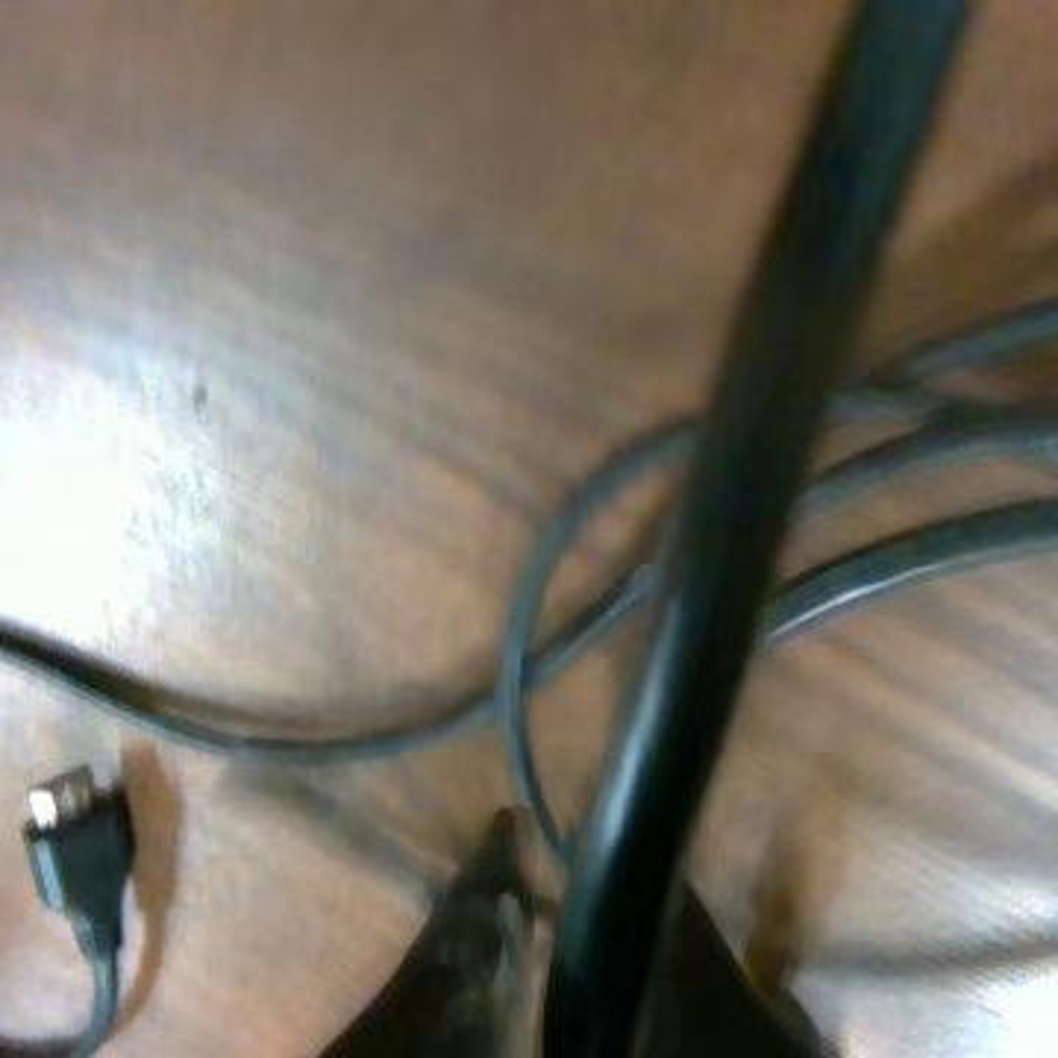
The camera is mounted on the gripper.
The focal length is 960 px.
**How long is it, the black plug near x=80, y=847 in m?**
0.050

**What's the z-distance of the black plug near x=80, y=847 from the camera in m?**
0.235

